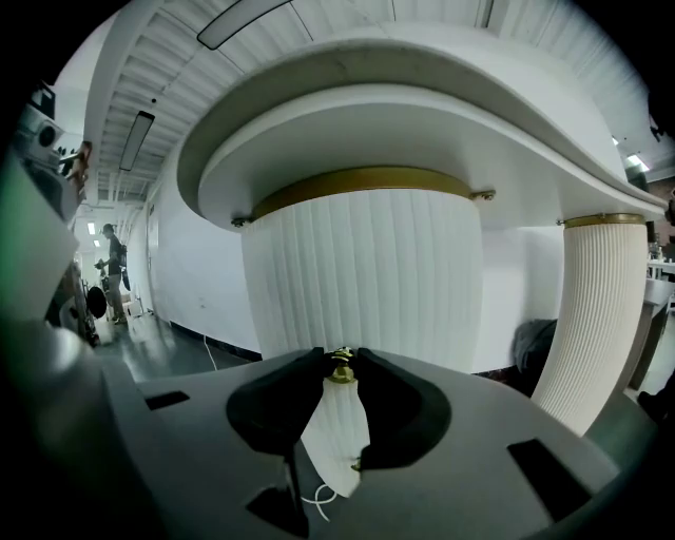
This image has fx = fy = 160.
**What depth would a depth sensor at the camera report for the surface at (218, 247)? Tell me briefly.**
Depth: 1.19m.

**What's the range from the camera to the surface at (222, 273)? Answer in a sentence.**
That's 1.21m.

**Where along the depth axis is the surface at (199, 275), counting from the camera? Tell me briefly.**
1.38m or so.

**what depth is the surface at (193, 256) at
Tell me briefly.**
Maybe 1.39m.

